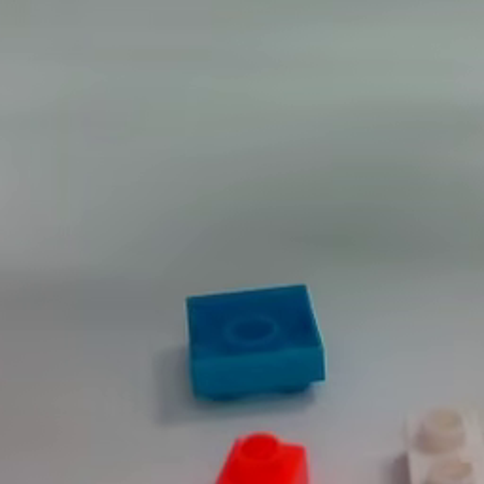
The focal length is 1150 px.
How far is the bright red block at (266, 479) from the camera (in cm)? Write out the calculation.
True span ≈ 1.9 cm
Endpoints: (218, 479), (307, 479)
Span in the image = 307 - 218 = 89 px
Distance from the camera = focal length * true span / span in the image = 1150 * 1.9 / 89 = 24.6 cm
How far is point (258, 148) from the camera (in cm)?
42.6
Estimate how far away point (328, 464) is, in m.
0.25
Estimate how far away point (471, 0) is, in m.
0.58
